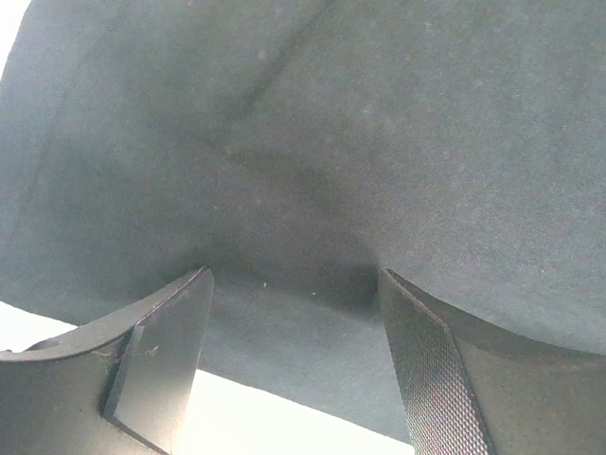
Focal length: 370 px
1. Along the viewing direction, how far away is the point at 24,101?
Its depth is about 11.5 cm.
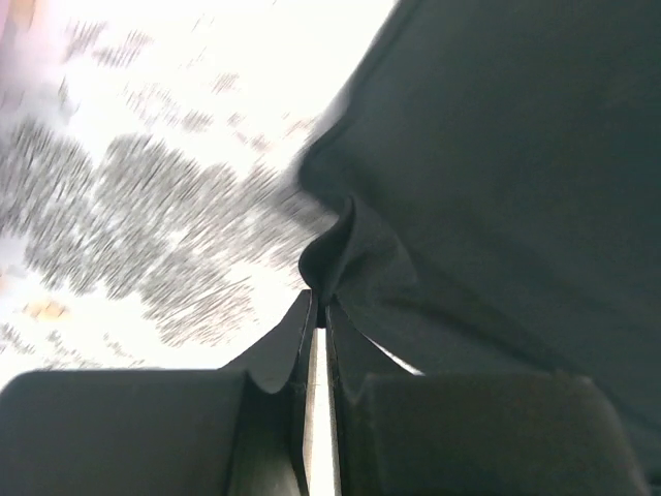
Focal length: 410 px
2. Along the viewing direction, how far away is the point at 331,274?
Its depth is about 15.3 cm.
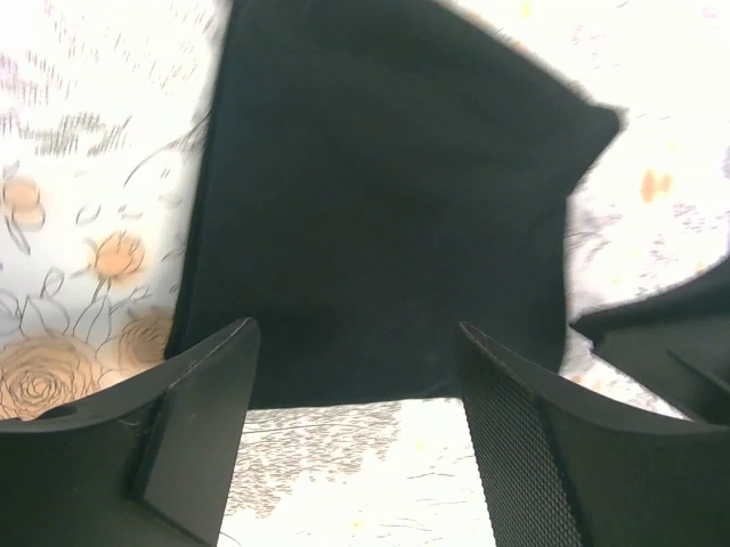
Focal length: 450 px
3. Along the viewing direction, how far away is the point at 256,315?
Its depth is about 20.8 cm.
